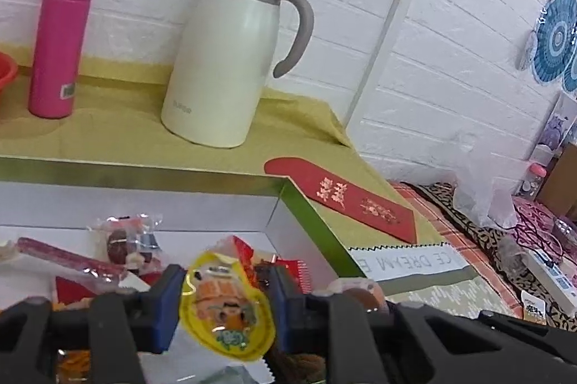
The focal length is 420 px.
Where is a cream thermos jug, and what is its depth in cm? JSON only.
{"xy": [230, 36], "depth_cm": 50.7}
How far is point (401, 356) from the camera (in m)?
0.08
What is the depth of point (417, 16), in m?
0.72
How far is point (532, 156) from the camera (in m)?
1.20
